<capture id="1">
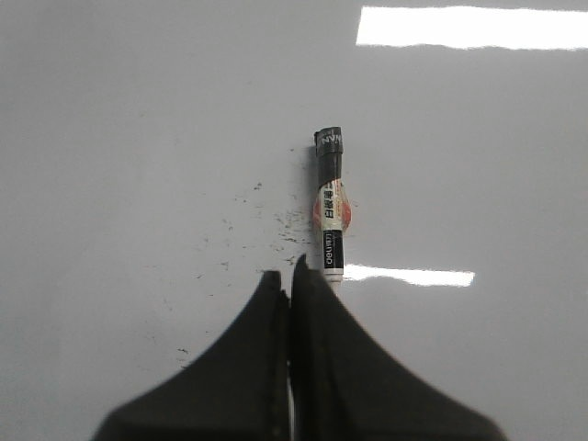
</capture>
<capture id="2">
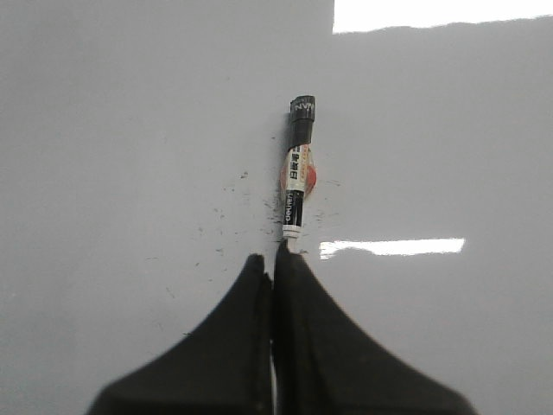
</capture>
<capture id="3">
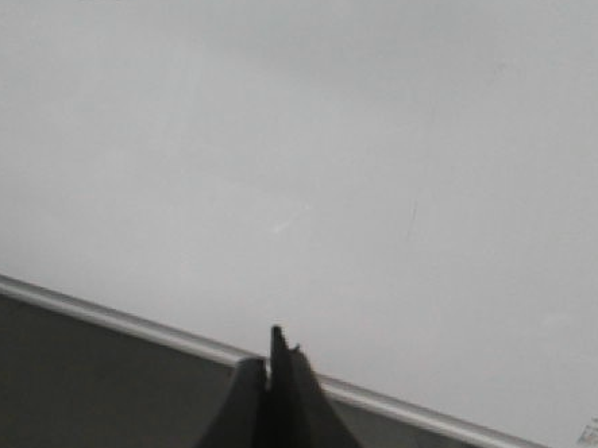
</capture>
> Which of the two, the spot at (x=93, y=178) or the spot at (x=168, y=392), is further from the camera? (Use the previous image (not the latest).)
Of the pair the spot at (x=93, y=178) and the spot at (x=168, y=392), the one farther out is the spot at (x=93, y=178).
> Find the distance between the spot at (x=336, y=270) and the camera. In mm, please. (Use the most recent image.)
The distance from the camera to the spot at (x=336, y=270) is 440 millimeters.
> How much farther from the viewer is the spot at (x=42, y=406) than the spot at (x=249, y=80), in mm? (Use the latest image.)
The difference in camera distance, the spot at (x=42, y=406) minus the spot at (x=249, y=80), is 758 millimeters.
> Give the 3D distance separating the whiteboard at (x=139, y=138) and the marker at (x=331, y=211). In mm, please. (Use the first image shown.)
A string stretched from the whiteboard at (x=139, y=138) to the marker at (x=331, y=211) would measure 170 millimeters.
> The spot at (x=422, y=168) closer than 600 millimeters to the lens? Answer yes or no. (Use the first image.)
yes
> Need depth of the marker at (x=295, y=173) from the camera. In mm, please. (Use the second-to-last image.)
The depth of the marker at (x=295, y=173) is 332 millimeters.
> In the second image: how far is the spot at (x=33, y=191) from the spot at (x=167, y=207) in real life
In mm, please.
The segment joining the spot at (x=167, y=207) and the spot at (x=33, y=191) has a length of 119 millimeters.
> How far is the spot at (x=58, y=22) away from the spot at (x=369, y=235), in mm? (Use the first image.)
The segment joining the spot at (x=58, y=22) and the spot at (x=369, y=235) has a length of 328 millimeters.
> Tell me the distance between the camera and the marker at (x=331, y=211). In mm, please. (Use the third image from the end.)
The marker at (x=331, y=211) lies at roughly 330 millimeters from the camera.
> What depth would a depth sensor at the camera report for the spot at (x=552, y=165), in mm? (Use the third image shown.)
The z-distance from the camera to the spot at (x=552, y=165) is 374 millimeters.
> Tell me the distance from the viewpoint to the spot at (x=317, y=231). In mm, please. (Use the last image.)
The spot at (x=317, y=231) lies at roughly 428 millimeters from the camera.
